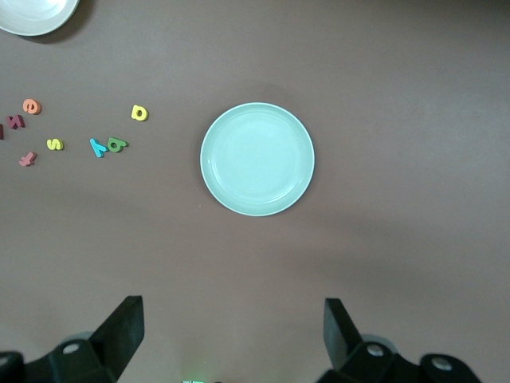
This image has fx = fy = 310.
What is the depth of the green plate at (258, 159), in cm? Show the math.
Real size ≈ 20.1 cm
Edge pixels: (200, 159), (315, 159)
Apparent size = 315 − 200 = 115 px
Distance = focal length × real size / apparent size = 310 × 20.1 / 115 = 54.2 cm
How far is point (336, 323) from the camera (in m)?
0.123
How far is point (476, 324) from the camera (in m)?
0.621
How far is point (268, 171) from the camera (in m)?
0.561
